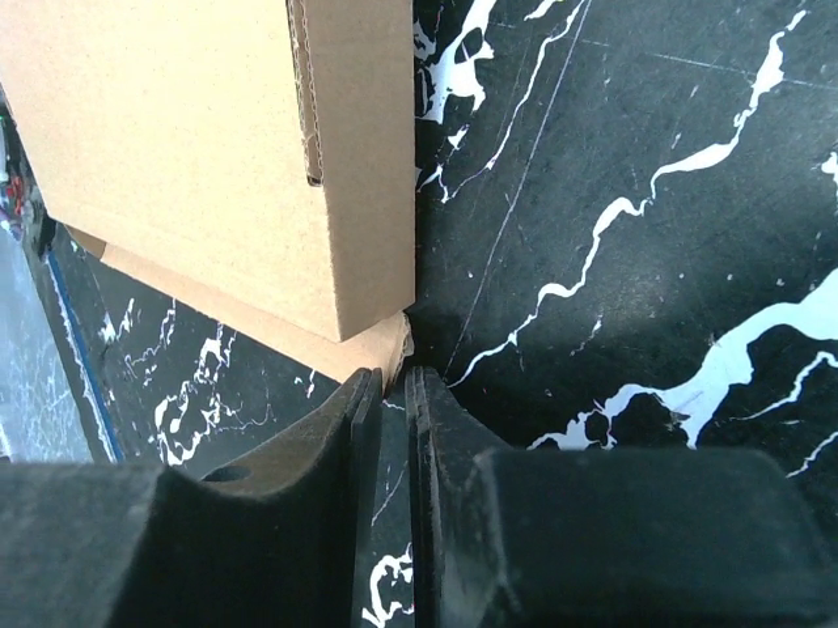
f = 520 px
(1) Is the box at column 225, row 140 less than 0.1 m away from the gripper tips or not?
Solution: Yes
